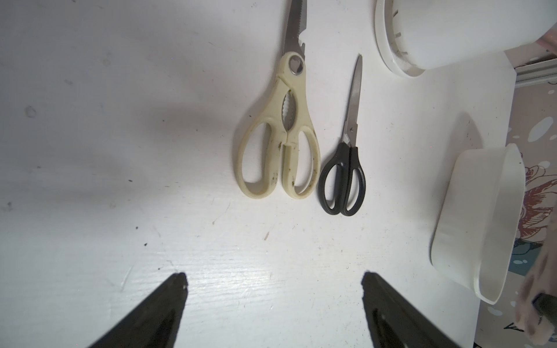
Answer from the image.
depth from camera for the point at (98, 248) 0.122 metres
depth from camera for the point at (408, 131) 0.282 metres
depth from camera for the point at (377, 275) 0.090 metres
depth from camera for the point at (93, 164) 0.118 metres
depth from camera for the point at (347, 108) 0.220 metres
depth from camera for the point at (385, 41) 0.230 metres
